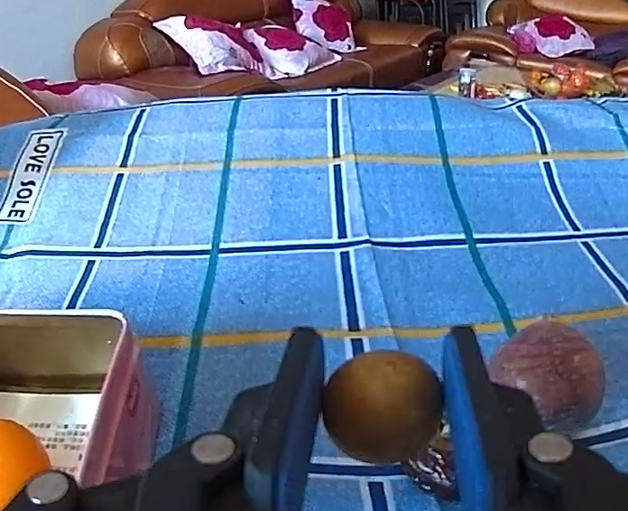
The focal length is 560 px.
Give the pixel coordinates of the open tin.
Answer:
[107, 340]

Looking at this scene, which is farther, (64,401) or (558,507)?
(64,401)

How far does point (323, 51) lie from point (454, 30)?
1.492 meters

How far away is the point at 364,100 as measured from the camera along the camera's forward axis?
1.378 ft

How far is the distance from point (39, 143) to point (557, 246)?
38.9 centimetres

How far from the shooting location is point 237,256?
0.326 m

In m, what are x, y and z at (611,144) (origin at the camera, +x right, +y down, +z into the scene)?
(0.233, -0.085, 0.383)

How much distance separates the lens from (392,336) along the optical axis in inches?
10.23

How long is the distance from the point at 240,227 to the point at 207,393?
13.4cm

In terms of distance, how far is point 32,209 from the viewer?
358mm

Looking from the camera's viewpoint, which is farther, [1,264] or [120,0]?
[120,0]

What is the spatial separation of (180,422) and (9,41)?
2.399 metres

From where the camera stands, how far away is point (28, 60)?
211.7 cm

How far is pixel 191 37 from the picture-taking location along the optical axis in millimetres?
2177

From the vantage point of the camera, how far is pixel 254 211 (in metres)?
0.352

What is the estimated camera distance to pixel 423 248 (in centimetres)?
32.5

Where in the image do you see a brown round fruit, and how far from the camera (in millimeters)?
(383, 406), 111 millimeters

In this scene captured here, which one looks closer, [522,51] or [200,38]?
[200,38]

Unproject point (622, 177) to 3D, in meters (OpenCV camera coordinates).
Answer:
(0.232, -0.056, 0.368)
